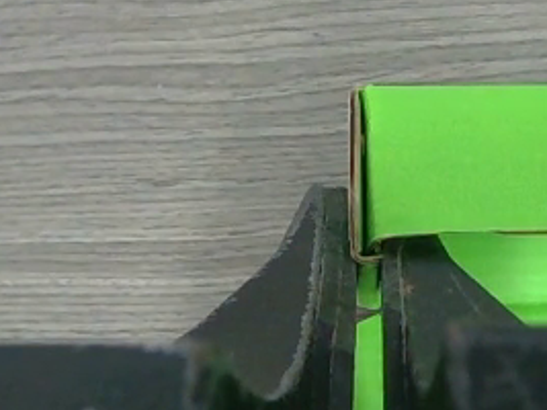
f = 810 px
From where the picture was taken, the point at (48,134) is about 21.5 centimetres away.
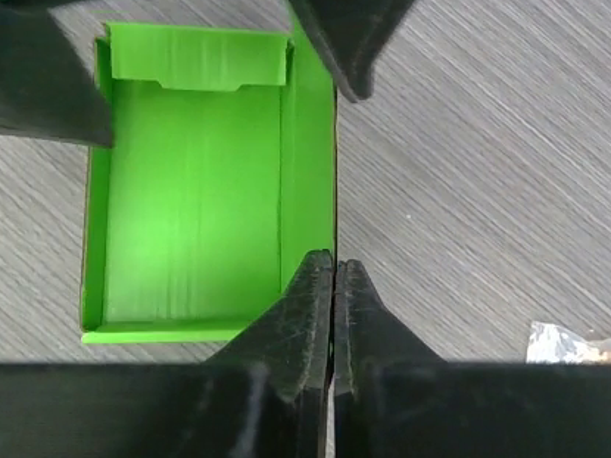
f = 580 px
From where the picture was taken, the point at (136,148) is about 25.4 centimetres away.
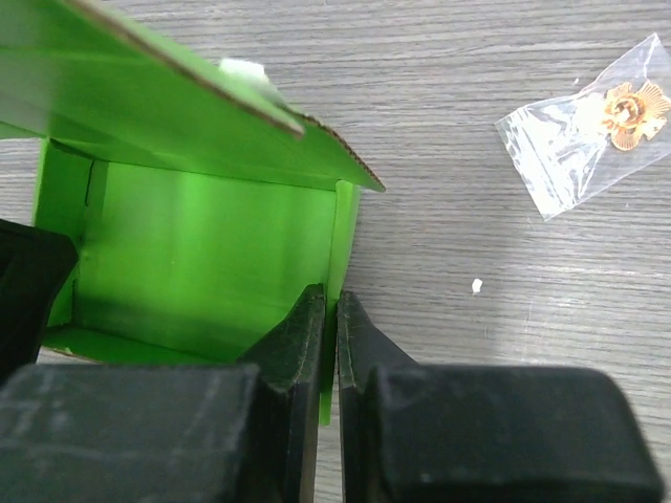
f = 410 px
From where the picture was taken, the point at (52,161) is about 15.9 centimetres away.
